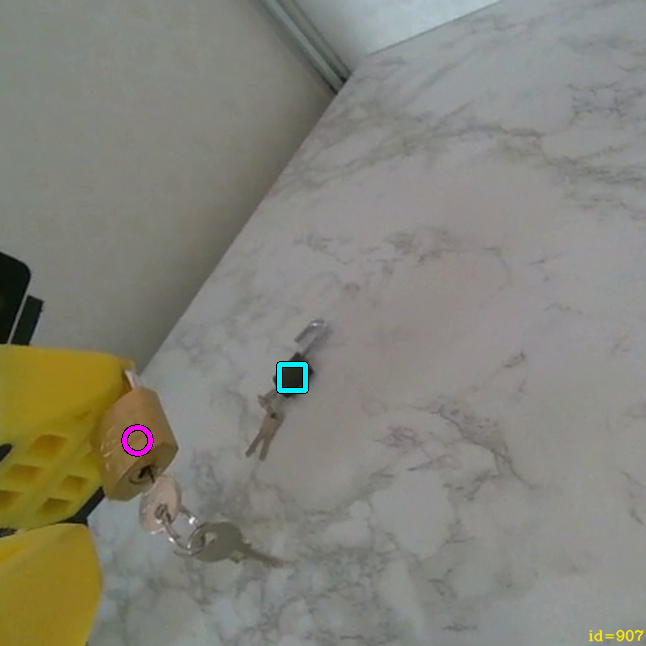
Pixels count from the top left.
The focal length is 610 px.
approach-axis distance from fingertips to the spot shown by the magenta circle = 72 millimeters
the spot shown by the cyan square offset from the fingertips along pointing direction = 321 millimeters
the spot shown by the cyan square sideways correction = left 70 millimeters
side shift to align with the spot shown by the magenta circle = left 71 millimeters
